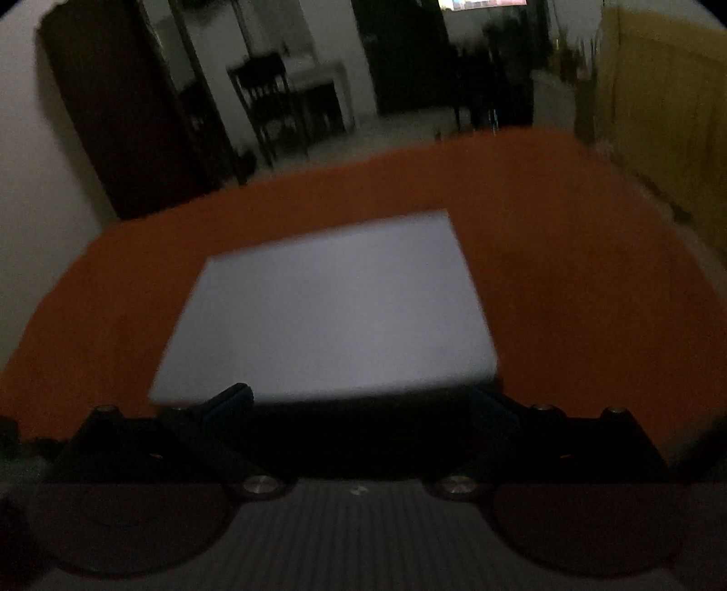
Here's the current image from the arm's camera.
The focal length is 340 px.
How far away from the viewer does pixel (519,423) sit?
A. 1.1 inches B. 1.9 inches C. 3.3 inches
C
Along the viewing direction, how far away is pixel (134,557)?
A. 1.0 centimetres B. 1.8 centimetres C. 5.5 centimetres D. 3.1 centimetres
D
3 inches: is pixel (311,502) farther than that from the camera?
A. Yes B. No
B
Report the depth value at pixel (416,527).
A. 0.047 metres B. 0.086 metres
A
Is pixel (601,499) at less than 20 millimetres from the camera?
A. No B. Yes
A
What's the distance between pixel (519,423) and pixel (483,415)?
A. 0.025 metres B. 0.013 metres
A
